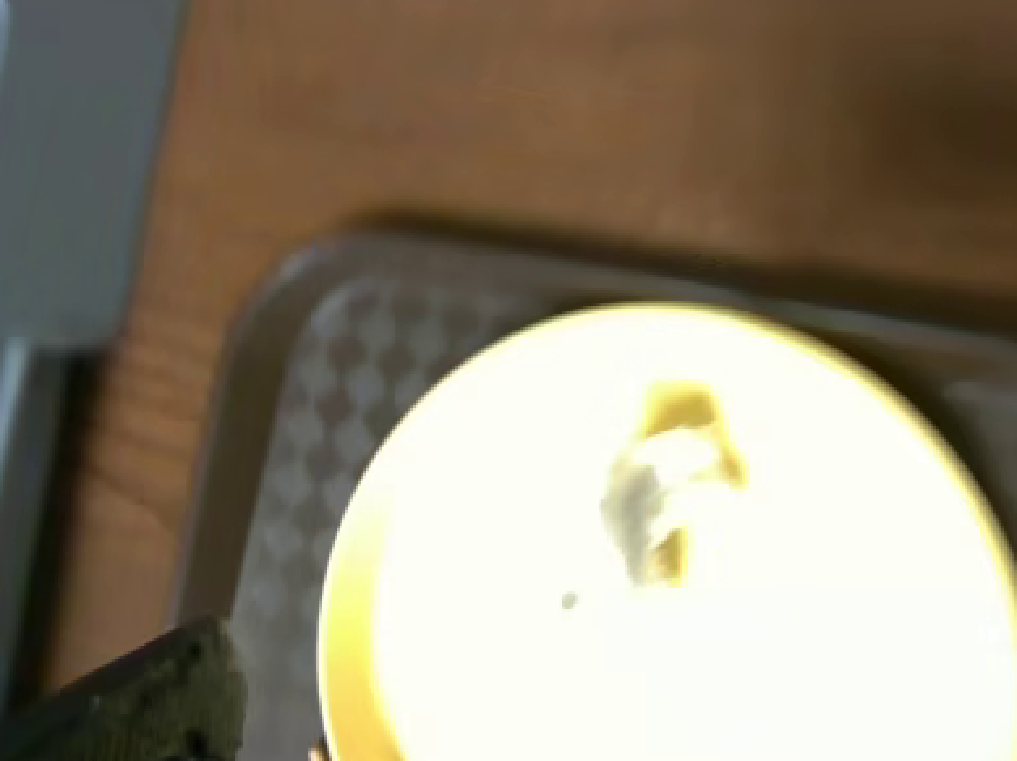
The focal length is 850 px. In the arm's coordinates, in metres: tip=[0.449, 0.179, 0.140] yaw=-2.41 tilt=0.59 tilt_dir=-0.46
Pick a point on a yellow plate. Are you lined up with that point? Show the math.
Yellow plate: pixel (777, 712)
Going straight down, the gripper lands at: (763, 570)
Error right in the picture ≈ 0.003 m
Error up in the picture ≈ -0.037 m
Picture right, in the arm's axes = (cos(yaw), sin(yaw)) = (cos(-2.41), sin(-2.41)) = (-0.744, -0.668)
Picture up, in the arm's axes = (-sin(yaw), cos(yaw)) = (0.668, -0.744)
Move = error right × picture right + error up × picture up = 0.003 × (-0.744, -0.668) + (-0.037) × (0.668, -0.744) = (-0.027, 0.026) m
New position = tip + move = (0.449, 0.179) + (-0.027, 0.026) = (0.422, 0.205) m
Length of the move = √((-0.027)² + 0.026²) = 0.037 m
Lined up (within 0.02 m)? 0.037 ≥ 0.02, so no
